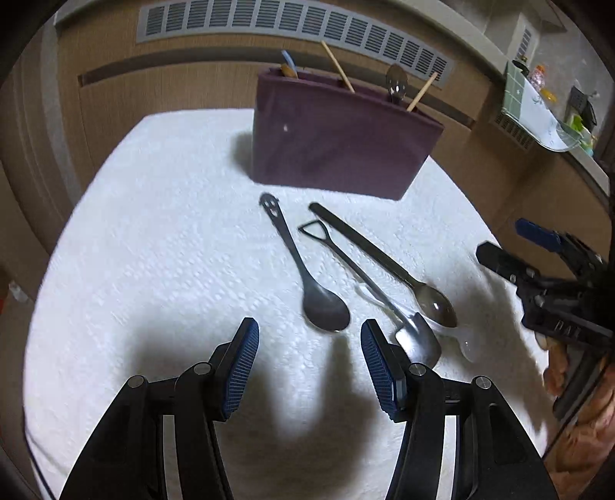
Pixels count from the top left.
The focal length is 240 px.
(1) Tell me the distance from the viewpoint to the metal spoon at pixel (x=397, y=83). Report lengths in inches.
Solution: roughly 8.1 inches
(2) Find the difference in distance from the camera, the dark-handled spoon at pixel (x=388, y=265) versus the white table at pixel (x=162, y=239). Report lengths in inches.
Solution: roughly 1.3 inches
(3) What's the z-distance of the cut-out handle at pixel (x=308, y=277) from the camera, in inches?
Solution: roughly 6.5 inches
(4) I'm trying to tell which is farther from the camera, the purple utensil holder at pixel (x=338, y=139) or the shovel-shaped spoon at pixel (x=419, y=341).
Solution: the purple utensil holder
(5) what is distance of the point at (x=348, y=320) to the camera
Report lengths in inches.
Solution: roughly 5.8 inches
